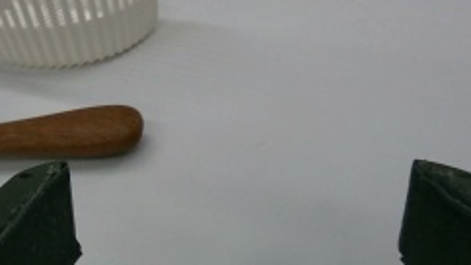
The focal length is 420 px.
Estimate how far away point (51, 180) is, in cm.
8.6
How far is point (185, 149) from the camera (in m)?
0.215
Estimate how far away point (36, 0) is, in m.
0.246
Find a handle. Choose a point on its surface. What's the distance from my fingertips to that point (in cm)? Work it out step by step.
Where the fingertips would meet: pixel (232, 188), depth ≈ 11.2 cm
Handle: pixel (90, 131), depth ≈ 20.4 cm
Ahead = object depth - fingertip depth = 20.4 - 11.2 = 9.2 cm
Right of the fingertips ≈ -6.1 cm
Down from the fingertips ≈ -2.0 cm
Straight-line distance = √(ahead² + right² + down²) = √(9.2² + (-6.1)² + (-2.0)²) = 11.2 cm
